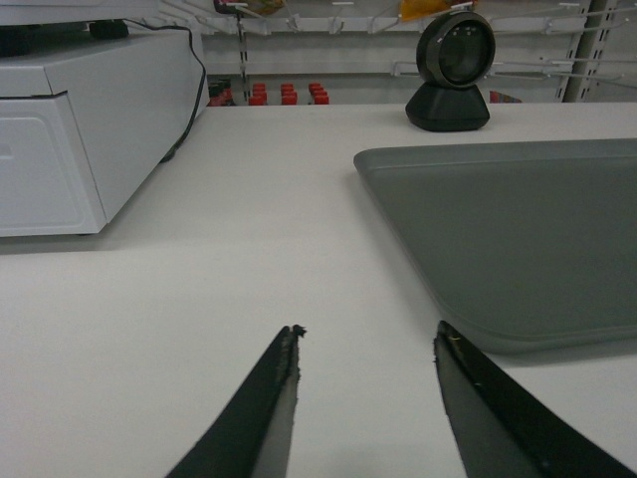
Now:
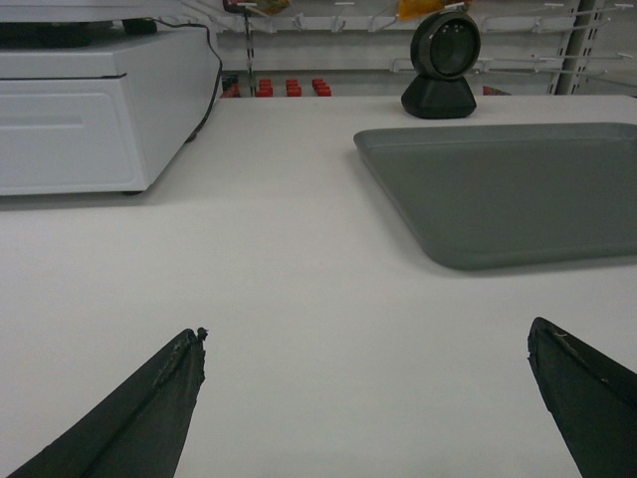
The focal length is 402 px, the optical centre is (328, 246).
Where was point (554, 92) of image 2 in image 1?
[563, 96]
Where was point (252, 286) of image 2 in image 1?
[219, 381]
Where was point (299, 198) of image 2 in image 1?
[287, 239]
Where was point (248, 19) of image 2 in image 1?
[240, 20]
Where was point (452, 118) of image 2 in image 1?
[463, 130]
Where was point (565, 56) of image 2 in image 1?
[575, 59]
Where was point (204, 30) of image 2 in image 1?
[186, 33]
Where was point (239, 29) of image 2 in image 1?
[231, 31]
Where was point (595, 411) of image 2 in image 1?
on the gripper
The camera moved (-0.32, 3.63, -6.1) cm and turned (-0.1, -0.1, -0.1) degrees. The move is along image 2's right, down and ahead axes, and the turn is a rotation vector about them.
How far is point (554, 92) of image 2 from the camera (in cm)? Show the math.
In image 1: (563, 96)
Lens distortion: small
Without the rotation = (563, 96) rotated by (0.1, 0.1, 0.1) degrees = (564, 95)
Parallax in x = 564 - 554 = 10 px
Pixels from centre = 564 - 328 = 236 px
Depth = (focal length * move right - pixels from centre * move ahead) / parallax = (402 * (-0.32) - 236 * (-6.1)) / 10 = (-128.64 - (-1439.6)) / 10 = 1310.96 / 10 = 131.1 cm
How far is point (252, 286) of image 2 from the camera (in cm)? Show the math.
In image 1: (219, 381)
Lens distortion: small
Without the rotation = (219, 381) rotated by (0.1, 0.1, 0.1) degrees = (220, 380)
Parallax in y = 380 - 286 = 94 px
Pixels from centre = 380 - 246 = 134 px
Depth = (focal length * move down - pixels from centre * move ahead) / parallax = (402 * 3.63 - 134 * (-6.1)) / 94 = (1459.26 - (-817.4)) / 94 = 2276.66 / 94 = 24.2 cm
